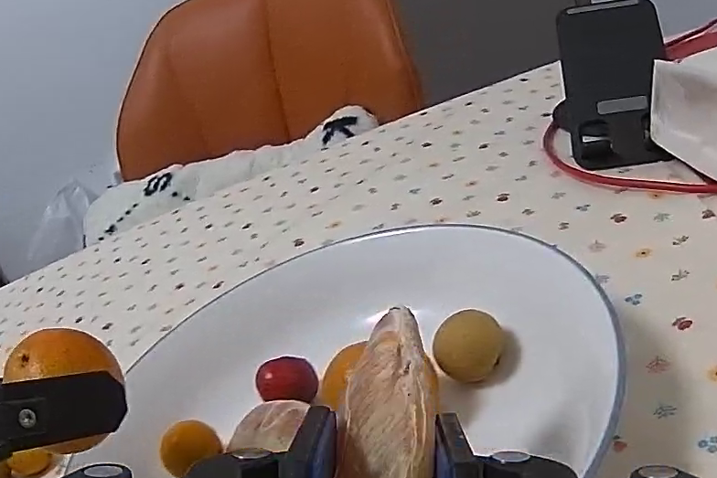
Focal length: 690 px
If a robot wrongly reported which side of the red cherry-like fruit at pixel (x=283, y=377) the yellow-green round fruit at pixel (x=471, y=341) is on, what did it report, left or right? left
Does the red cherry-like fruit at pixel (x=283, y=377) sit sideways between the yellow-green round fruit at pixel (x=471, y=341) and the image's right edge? no
